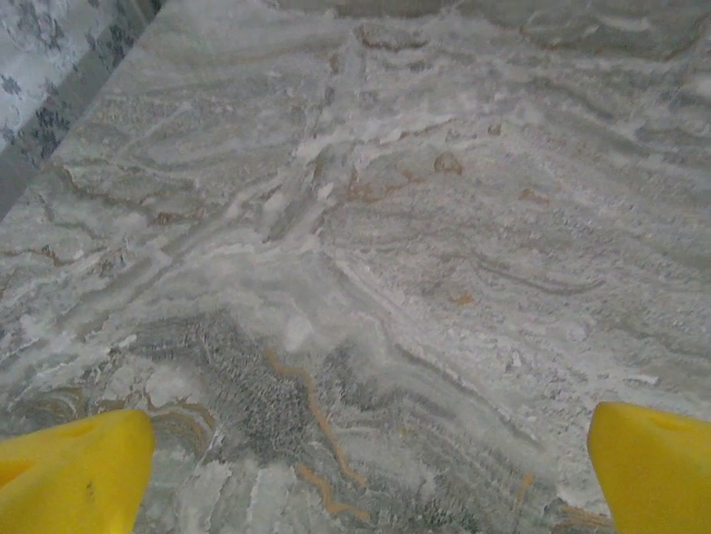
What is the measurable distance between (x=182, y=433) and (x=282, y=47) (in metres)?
0.249

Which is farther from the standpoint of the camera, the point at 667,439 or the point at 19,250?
the point at 19,250

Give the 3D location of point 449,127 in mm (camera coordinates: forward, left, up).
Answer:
(228, -46, 73)

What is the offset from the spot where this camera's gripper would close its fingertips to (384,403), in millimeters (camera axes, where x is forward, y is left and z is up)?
(61, -7, -13)

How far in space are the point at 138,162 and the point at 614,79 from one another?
266mm

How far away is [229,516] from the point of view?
140 mm

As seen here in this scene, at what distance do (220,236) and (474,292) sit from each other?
11.9cm

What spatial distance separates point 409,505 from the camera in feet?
0.444

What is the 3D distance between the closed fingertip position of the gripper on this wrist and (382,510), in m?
0.059

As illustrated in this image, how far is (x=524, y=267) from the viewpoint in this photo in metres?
0.176

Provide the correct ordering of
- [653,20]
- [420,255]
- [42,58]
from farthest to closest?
[42,58] > [653,20] > [420,255]

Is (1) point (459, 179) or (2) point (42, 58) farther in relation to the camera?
(2) point (42, 58)

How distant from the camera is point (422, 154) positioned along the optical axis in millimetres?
220

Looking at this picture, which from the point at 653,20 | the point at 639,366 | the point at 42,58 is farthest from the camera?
the point at 42,58

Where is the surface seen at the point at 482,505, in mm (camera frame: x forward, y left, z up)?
(133, -37, -73)

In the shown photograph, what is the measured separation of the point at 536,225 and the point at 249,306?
0.127 m

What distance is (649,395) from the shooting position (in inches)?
5.64

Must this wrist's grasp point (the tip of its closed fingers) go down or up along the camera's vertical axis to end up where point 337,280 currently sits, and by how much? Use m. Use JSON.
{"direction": "up", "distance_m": 0.029}

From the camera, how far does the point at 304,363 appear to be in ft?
0.545

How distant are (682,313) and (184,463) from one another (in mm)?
186

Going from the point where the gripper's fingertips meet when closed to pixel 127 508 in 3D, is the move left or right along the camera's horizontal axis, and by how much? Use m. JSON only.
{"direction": "left", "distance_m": 0.048}

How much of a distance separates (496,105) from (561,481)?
0.599 feet

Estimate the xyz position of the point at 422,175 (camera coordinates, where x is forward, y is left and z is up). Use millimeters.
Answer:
(211, -30, 45)

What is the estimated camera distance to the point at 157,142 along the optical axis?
254mm

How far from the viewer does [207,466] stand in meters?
0.150

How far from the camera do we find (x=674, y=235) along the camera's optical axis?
17.5cm

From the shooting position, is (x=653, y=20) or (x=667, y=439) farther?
(x=653, y=20)
